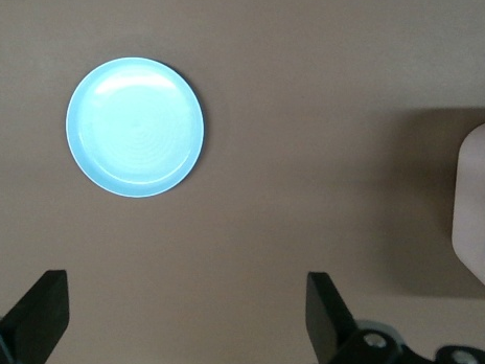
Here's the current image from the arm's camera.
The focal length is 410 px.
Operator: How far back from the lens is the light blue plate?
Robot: 54.4 centimetres
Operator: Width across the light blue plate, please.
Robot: 18.4 centimetres
